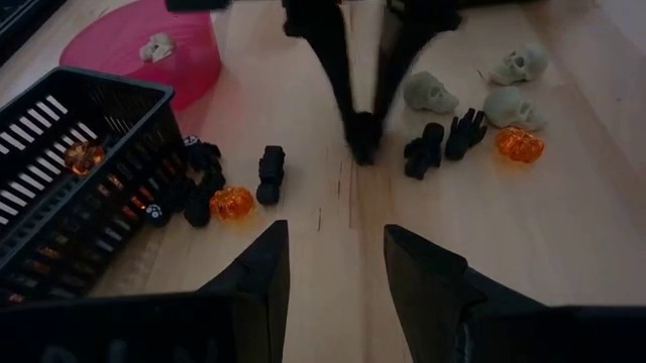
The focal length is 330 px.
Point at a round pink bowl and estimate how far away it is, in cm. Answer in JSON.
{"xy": [192, 61], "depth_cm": 24.1}
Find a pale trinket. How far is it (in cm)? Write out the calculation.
Position in the image: (156, 45)
Edge pixels: (145, 61), (169, 37)
Apparent span = √((169 - 145)² + (61 - 37)²) = 34 px
Real span ≈ 2.9 cm
Distance = focal length · real span / apparent span = 330 · 2.9 / 34 = 28.1 cm
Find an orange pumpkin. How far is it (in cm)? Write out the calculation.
Position in the image: (518, 144)
Edge pixels: (511, 160), (526, 131)
Apparent span = √((526 - 511)² + (160 - 131)²) = 33 px
Real span ≈ 1.8 cm
Distance = focal length · real span / apparent span = 330 · 1.8 / 33 = 18.0 cm
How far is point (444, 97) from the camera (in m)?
0.20
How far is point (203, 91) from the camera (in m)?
0.26
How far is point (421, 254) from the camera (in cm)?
8.3
